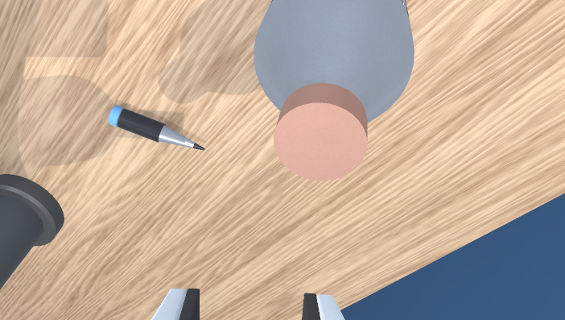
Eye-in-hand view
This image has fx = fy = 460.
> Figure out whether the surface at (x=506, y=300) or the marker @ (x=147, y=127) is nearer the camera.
the marker @ (x=147, y=127)
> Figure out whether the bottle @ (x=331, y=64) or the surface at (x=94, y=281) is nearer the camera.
the bottle @ (x=331, y=64)
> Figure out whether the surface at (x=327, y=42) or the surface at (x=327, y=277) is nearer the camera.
the surface at (x=327, y=42)
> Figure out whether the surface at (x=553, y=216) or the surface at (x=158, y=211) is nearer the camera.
the surface at (x=158, y=211)
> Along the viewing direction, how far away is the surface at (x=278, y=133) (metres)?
0.15 meters
